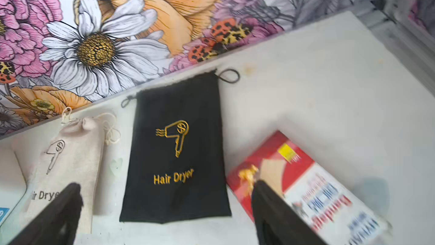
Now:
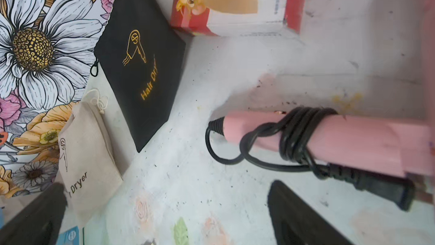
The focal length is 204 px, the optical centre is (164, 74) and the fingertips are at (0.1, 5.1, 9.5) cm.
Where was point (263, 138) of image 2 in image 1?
out of view
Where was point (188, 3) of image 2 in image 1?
[251, 181]
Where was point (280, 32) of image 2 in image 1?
out of view
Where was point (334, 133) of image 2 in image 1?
out of view
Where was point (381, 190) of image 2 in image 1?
out of view
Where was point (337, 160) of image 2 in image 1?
out of view
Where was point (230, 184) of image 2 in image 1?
out of view
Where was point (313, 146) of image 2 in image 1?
out of view
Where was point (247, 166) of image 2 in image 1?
out of view
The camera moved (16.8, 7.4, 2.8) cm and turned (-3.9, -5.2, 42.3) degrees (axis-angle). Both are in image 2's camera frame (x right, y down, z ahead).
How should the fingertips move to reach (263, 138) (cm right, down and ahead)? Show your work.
Same point in image 1: out of view, so can't triangulate
Estimated depth: about 17.6 cm
Right of the camera: about 8.5 cm
Down from the camera: about 5.1 cm
Offset = (right, down, depth) - fingertips = (8.5, 5.1, 17.6) - (0.1, 5.1, 9.5) = (8.4, 0.0, 8.1) cm
Would closing now pinch that exact spot? no
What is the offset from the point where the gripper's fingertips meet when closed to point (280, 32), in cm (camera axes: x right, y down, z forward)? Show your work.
Same point in image 1: out of view, so can't triangulate
Estimated depth: about 18.0 cm
Right of the camera: about 10.3 cm
Down from the camera: about -3.5 cm
Offset = (right, down, depth) - fingertips = (10.3, -3.5, 18.0) - (0.1, 5.1, 9.5) = (10.2, -8.6, 8.5) cm
Would closing now pinch that exact spot? no
